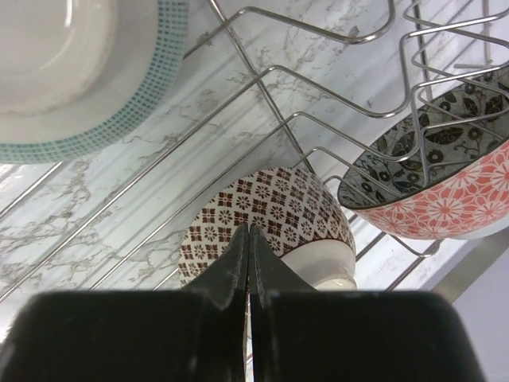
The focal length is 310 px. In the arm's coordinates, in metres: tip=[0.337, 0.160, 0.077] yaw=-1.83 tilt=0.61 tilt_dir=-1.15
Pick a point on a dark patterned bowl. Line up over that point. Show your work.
Dark patterned bowl: pixel (453, 146)
Spot straight below the gripper: (230, 214)
Offset right in the image ≈ 0.150 m
Offset up in the image ≈ 0.018 m
Image right, in the arm's axes = (cos(yaw), sin(yaw)) = (cos(-1.83), sin(-1.83)) = (-0.256, -0.967)
Image up, in the arm's axes = (-sin(yaw), cos(yaw)) = (0.967, -0.256)
Move = offset right × image right + offset up × image up = 0.150 × (-0.256, -0.967) + 0.018 × (0.967, -0.256) = (-0.021, -0.150) m
Goal = tip + move = (0.337, 0.160) + (-0.021, -0.150) = (0.316, 0.010) m
Distance to move = √((-0.021)² + (-0.150)²) = 0.151 m
Lined up before the move (within 0.02 m)? 0.151 ≥ 0.02, so no
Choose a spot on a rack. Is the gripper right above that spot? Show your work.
Rack: pixel (414, 93)
Spot straight below the gripper: (230, 214)
Offset right in the image ≈ 0.186 m
Offset up in the image ≈ 0.039 m
Image right, in the arm's axes = (cos(yaw), sin(yaw)) = (cos(-1.83), sin(-1.83)) = (-0.256, -0.967)
Image up, in the arm's axes = (-sin(yaw), cos(yaw)) = (0.967, -0.256)
Move = offset right × image right + offset up × image up = 0.186 × (-0.256, -0.967) + 0.039 × (0.967, -0.256) = (-0.010, -0.190) m
Goal = tip + move = (0.337, 0.160) + (-0.010, -0.190) = (0.327, -0.030) m
Distance to move = √((-0.010)² + (-0.190)²) = 0.190 m
Lined up (within 0.02 m)? 0.190 ≥ 0.02, so no
